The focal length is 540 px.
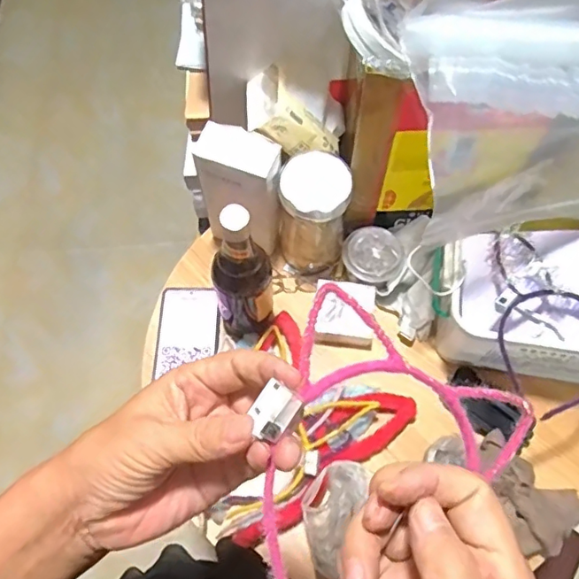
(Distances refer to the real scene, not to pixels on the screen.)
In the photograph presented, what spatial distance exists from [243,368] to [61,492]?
0.108 metres

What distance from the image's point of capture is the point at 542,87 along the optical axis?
478 mm

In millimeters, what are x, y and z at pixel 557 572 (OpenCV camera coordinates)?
(411, 434, 828)

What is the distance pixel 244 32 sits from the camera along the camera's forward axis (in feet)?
2.007

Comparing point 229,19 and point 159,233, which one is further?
point 159,233

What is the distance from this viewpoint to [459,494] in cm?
22.3

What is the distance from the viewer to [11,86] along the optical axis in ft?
6.010

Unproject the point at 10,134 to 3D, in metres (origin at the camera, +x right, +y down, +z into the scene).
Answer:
(-0.928, -0.516, 1.793)

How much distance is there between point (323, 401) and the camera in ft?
2.096

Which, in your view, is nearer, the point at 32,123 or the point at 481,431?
the point at 481,431

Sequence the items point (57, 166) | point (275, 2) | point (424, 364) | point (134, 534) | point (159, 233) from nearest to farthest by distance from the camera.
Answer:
1. point (134, 534)
2. point (275, 2)
3. point (424, 364)
4. point (159, 233)
5. point (57, 166)

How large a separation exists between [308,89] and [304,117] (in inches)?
1.80

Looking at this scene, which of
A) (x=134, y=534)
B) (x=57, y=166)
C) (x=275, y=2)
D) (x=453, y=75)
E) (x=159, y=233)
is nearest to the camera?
(x=134, y=534)

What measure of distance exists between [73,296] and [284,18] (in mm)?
1051

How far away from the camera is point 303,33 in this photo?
607mm

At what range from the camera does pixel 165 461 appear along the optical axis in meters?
0.256

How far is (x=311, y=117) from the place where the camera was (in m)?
0.645

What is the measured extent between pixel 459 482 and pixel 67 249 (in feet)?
4.582

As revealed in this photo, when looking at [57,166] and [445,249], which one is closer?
[445,249]

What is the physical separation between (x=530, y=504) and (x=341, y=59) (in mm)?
546

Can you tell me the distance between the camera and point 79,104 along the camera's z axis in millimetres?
1837

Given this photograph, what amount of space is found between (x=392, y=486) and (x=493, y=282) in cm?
47.0

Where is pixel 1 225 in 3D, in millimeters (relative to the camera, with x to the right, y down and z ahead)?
(-803, -179, 1503)
